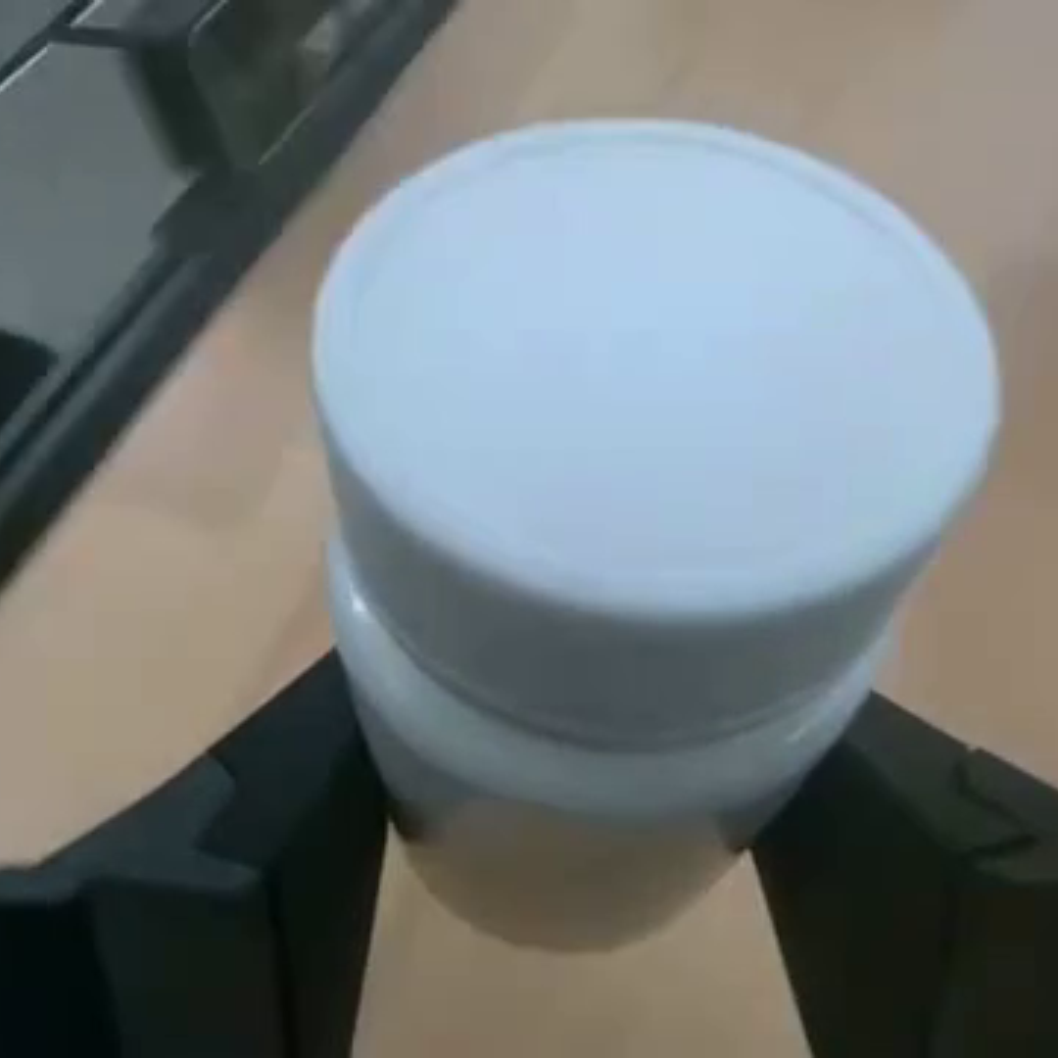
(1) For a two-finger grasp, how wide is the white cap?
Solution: 3.4cm
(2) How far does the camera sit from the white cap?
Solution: 5.1cm
